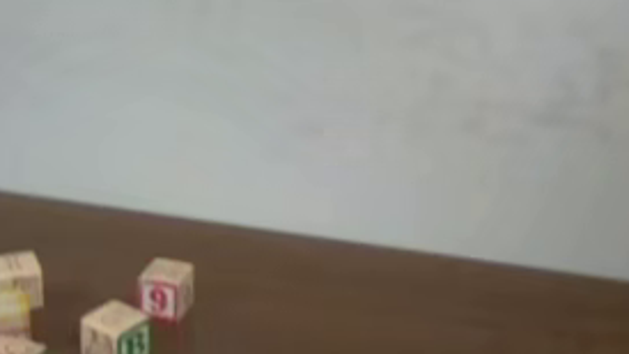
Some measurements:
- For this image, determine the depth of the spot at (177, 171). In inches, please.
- 26.1 in
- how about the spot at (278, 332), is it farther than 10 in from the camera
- yes
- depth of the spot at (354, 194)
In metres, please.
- 0.646 m
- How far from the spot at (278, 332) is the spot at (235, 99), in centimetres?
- 21.1 cm
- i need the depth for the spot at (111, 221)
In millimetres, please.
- 650 mm
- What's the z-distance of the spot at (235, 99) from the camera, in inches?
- 24.9 in
